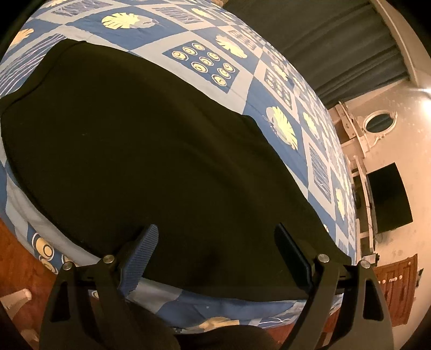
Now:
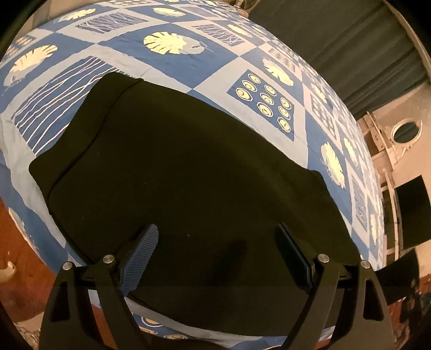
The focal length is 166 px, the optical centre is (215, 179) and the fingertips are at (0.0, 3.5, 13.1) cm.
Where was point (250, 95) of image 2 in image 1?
[186, 56]
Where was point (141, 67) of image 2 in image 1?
[93, 38]
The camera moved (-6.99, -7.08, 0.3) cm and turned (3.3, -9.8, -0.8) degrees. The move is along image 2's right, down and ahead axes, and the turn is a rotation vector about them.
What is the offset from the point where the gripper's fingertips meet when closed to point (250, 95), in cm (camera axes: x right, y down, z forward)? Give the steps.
Same point in image 1: (186, 56)
Lens distortion: too large to triangulate
Depth by eye ≈ 26.7 cm
Right of the camera ≈ 6.2 cm
Down from the camera ≈ -15.3 cm
Offset = (right, down, depth) - fingertips = (6.2, -15.3, 26.7) - (0.0, 3.5, 13.1) = (6.2, -18.8, 13.6) cm
Between the fingers? no
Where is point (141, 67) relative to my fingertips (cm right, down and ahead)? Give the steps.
Same point in image 1: (93, 38)
Lens distortion: too large to triangulate
Depth by eye ≈ 18.3 cm
Right of the camera ≈ -10.9 cm
Down from the camera ≈ -16.6 cm
Offset = (right, down, depth) - fingertips = (-10.9, -16.6, 18.3) - (0.0, 3.5, 13.1) = (-10.9, -20.1, 5.2) cm
Between the fingers? no
